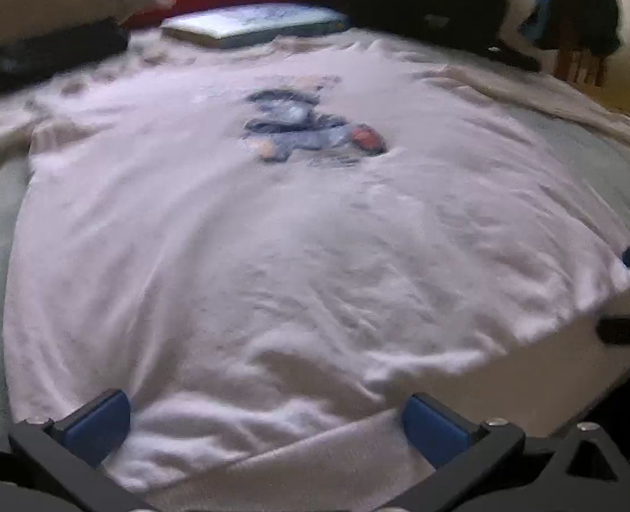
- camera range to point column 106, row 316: 6.2 in
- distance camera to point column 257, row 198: 9.0 in
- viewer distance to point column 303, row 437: 5.2 in
